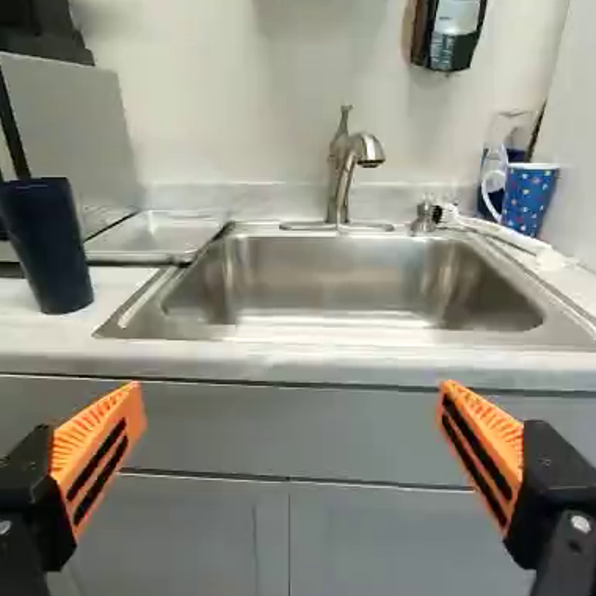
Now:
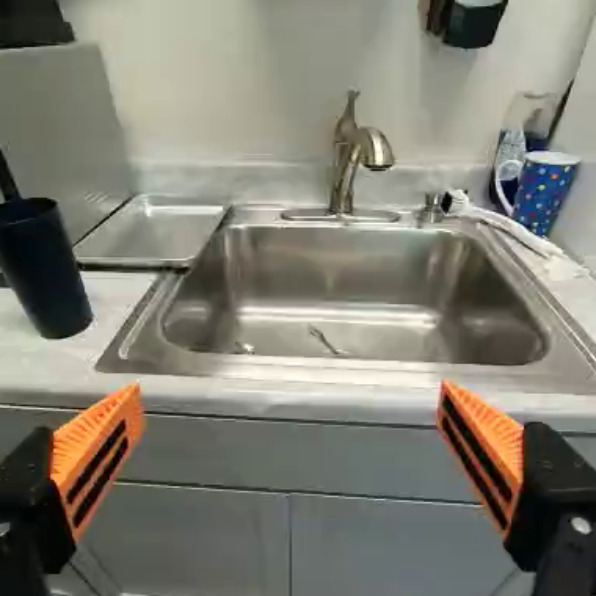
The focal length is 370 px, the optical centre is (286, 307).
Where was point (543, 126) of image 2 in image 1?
[522, 144]
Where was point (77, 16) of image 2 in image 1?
[97, 49]
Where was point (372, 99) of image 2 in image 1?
[363, 118]
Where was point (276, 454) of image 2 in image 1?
[275, 428]
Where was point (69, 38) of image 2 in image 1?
[90, 63]
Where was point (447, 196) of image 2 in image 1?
[438, 208]
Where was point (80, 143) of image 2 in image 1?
[93, 151]
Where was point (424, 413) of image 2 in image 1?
[424, 373]
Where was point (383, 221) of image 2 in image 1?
[378, 231]
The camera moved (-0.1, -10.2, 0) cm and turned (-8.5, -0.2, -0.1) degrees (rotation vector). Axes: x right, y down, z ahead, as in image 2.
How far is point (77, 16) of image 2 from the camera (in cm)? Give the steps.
Match in image 1: (97, 49)
Lens distortion: too large to triangulate
Estimated depth: about 68.0 cm
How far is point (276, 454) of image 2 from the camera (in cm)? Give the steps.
Match in image 1: (275, 428)
Lens distortion: small
Without the rotation = (275, 428) rotated by (8.5, 0.2, 0.1) degrees = (277, 370)
Disparity in y = 370 - 454 = -84 px
Pixels from centre = 370 - 307 = 63 px
Depth = (focal length * move down - pixels from centre * move ahead) / disparity = (370 * (-10.2) - 63 * 0) / (-84) = (-3774 - 0) / (-84) = -3774 / (-84) = 44.9 cm
